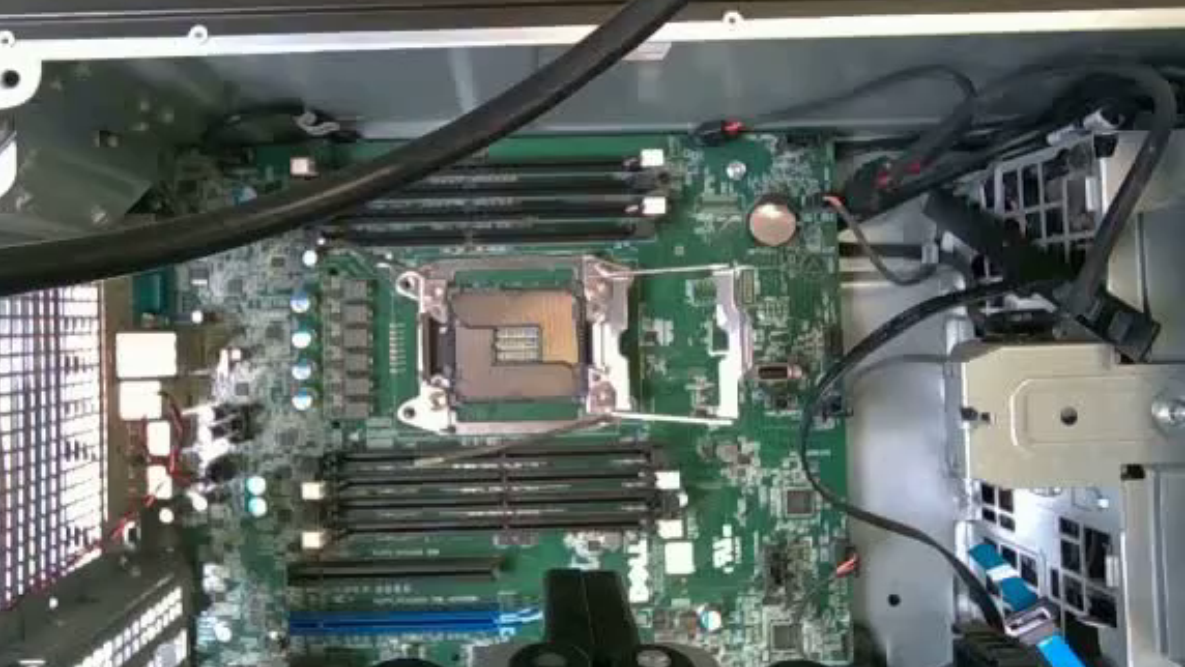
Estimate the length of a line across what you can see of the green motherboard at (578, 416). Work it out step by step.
Actual span: about 24.9 cm
Endpoints: (237, 451), (804, 394)
Span in pixels = sqrt((804 - 237)^2 + (451 - 394)^2) = 570 px
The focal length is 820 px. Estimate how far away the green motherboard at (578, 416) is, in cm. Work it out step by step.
Distance = focal length * actual span / span in pixels = 820 * 24.9 / 570 = 35.8 cm
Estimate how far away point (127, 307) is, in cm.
34.0
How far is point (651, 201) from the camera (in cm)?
34.4
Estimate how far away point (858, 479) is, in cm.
36.7
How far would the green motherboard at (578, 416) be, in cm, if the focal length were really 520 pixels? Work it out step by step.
Distance = focal length * actual span / span in pixels = 520 * 24.9 / 570 = 22.7 cm
